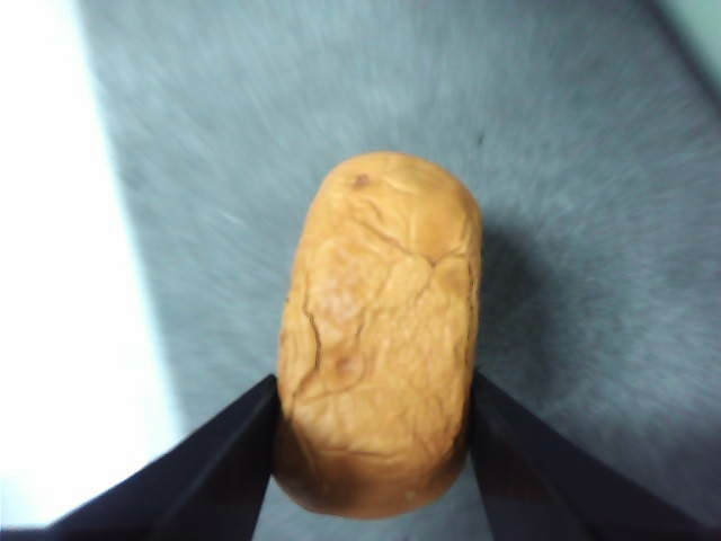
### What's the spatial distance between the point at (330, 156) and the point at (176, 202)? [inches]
About 2.7 in.

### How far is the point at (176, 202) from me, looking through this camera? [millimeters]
Depth: 212 mm.

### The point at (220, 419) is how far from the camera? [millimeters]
Looks like 98 mm.

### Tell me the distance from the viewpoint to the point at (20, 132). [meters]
Depth: 0.239 m.

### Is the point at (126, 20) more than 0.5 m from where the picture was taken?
no

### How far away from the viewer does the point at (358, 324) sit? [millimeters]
The camera is 105 mm from the point at (358, 324).

